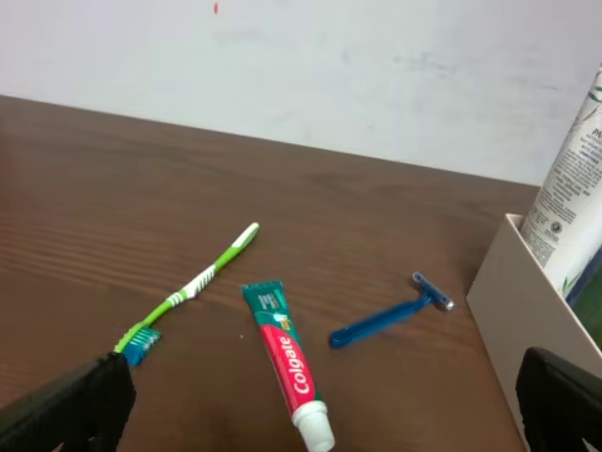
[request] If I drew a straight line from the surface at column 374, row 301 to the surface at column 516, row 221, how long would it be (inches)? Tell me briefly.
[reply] Approximately 5.2 in.
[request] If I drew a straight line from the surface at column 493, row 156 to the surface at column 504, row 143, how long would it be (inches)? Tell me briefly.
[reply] Approximately 0.9 in.
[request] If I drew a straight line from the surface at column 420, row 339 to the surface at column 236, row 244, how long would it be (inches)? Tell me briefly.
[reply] Approximately 7.1 in.
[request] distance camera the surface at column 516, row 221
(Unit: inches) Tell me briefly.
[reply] About 12.3 in from the camera.
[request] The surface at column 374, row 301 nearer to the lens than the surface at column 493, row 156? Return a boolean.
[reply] True
